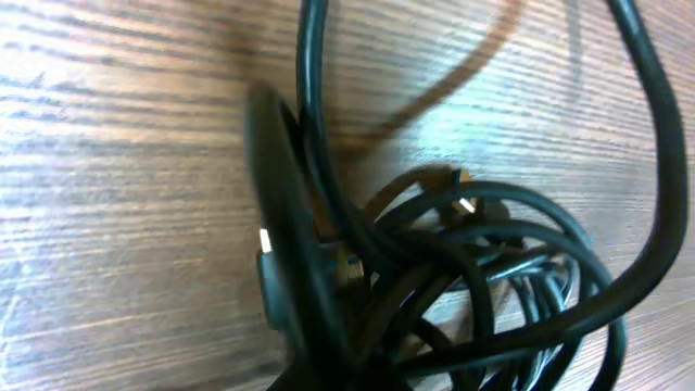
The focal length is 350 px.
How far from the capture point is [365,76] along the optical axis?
94mm

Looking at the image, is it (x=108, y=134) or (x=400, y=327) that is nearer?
(x=108, y=134)

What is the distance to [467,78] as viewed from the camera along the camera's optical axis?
0.361 ft

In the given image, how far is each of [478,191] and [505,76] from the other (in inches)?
1.55

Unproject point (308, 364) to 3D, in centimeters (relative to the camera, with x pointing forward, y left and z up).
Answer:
(6.2, 0.7, -3.0)

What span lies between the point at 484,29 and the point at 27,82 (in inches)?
4.45

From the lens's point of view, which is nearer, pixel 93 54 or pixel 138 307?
pixel 93 54

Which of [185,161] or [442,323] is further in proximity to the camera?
[442,323]

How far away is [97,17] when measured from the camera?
6.6 cm

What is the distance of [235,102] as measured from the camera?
82 mm

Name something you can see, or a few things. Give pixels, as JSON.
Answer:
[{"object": "cables", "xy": [489, 273]}]

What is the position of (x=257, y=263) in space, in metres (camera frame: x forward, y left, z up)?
(0.099, 0.025, -0.019)

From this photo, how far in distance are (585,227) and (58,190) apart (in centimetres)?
21.1

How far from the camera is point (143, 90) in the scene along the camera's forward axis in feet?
0.240

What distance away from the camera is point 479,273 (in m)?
0.105

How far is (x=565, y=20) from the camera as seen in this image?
120mm

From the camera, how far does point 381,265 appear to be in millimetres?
102

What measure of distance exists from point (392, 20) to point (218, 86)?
0.048 metres
